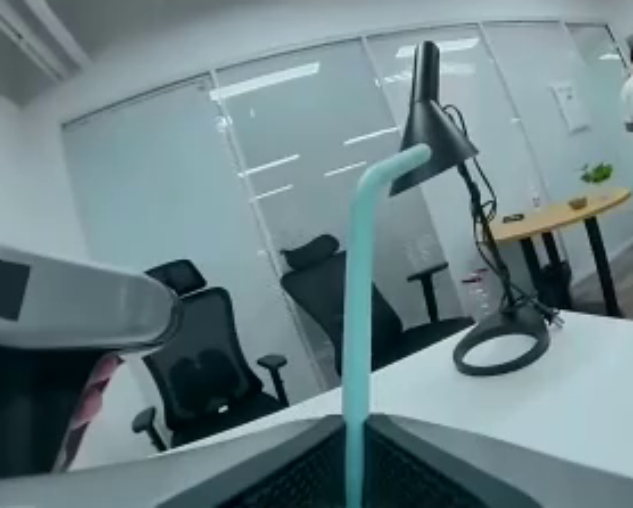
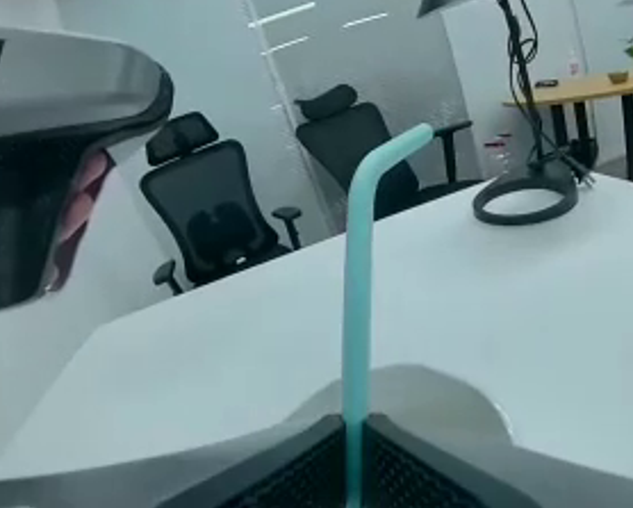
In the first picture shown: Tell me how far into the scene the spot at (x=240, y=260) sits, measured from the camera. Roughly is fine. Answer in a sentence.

Judging by eye, the spot at (x=240, y=260) is 2.1 metres from the camera.

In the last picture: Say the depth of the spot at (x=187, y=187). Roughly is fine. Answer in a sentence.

The picture puts the spot at (x=187, y=187) at a depth of 1.6 metres.

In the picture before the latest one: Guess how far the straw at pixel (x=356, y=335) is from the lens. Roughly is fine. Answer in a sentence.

Along the camera's viewing axis, the straw at pixel (x=356, y=335) is 0.1 metres out.

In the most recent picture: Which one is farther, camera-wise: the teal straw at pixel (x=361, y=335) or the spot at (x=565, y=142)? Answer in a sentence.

Of the teal straw at pixel (x=361, y=335) and the spot at (x=565, y=142), the more distant from the viewpoint is the spot at (x=565, y=142).

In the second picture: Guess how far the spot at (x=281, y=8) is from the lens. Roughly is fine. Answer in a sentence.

Measured from the camera, the spot at (x=281, y=8) is 1.7 metres away.

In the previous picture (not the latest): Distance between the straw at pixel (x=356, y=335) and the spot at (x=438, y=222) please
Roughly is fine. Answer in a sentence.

In the real scene, the straw at pixel (x=356, y=335) and the spot at (x=438, y=222) are separated by 2.3 metres, point to point.

